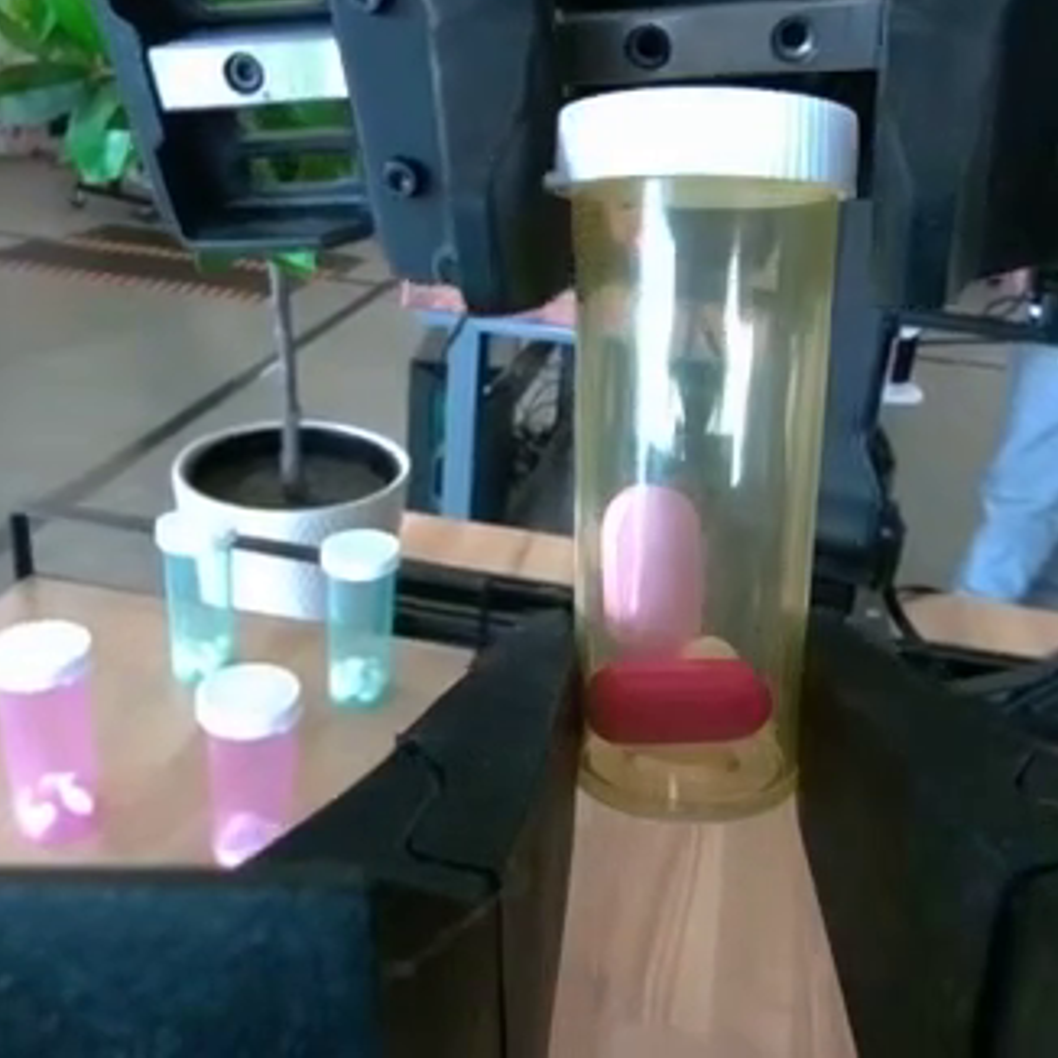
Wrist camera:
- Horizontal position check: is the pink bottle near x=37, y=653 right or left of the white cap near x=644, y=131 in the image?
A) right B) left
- B)
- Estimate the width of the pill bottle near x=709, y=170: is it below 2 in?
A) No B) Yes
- B)
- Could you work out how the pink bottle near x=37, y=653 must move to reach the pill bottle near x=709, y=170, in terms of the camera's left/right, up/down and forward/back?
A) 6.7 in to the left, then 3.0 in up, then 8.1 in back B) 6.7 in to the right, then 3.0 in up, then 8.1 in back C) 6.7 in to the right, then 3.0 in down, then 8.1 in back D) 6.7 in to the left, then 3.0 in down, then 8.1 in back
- B)
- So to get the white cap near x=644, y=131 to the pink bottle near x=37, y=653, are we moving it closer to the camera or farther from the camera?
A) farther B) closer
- A)
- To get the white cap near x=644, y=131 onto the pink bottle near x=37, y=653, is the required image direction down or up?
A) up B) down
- B)
